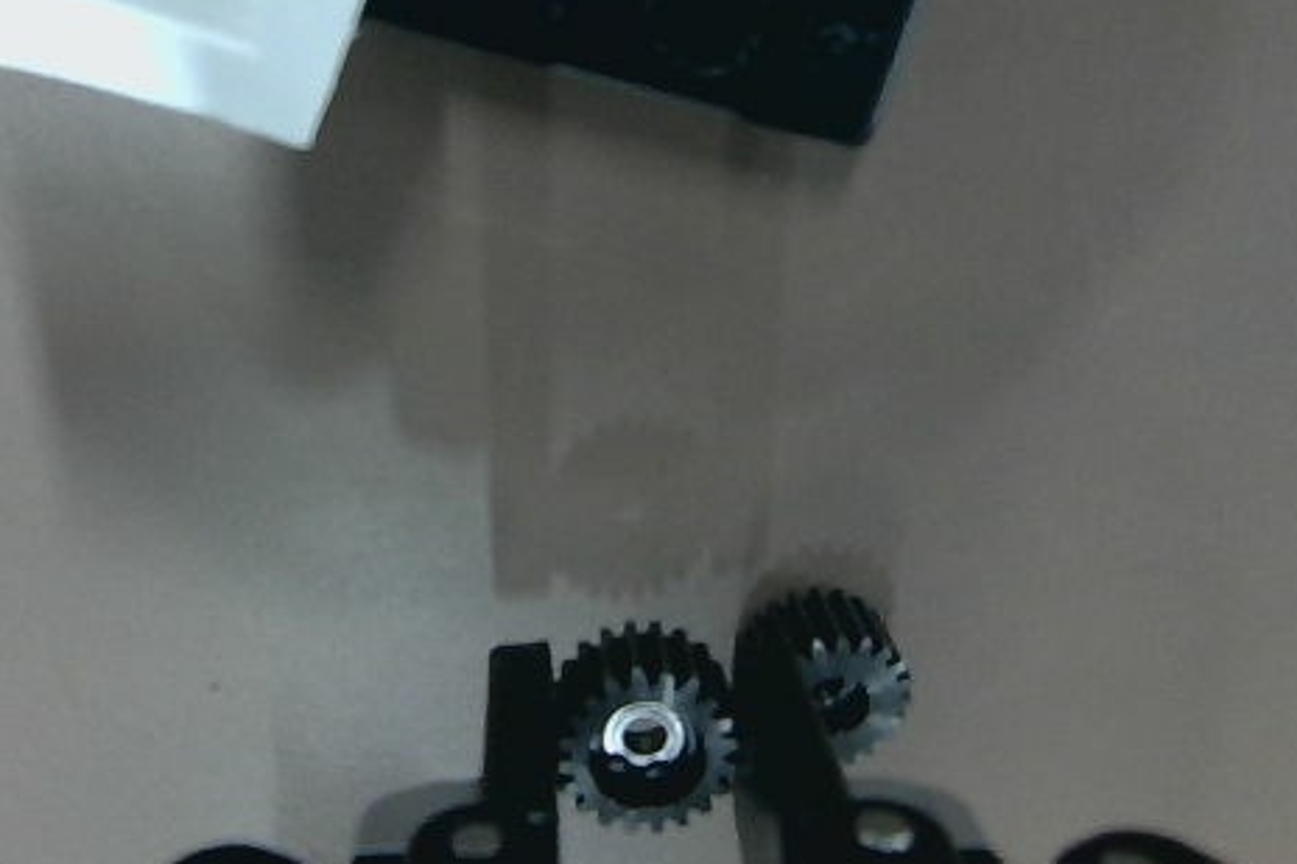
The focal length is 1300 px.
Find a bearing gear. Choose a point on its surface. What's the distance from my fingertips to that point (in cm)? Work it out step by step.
Where the fingertips would meet: at (641, 727), depth ~ 16.0 cm
Bearing gear: at (649, 753), depth ~ 15.4 cm
Ahead = object depth - fingertip depth = 15.4 - 16.0 = -0.6 cm
Right of the fingertips ~ 0.0 cm
Down from the fingertips ~ 0.1 cm
Distance = sqrt(ahead**2 + right**2 + down**2) = sqrt((-0.6)**2 + 0.0**2 + 0.1**2) = 0.6 cm
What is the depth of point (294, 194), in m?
0.149
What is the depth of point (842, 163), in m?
0.154
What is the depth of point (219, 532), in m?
0.164
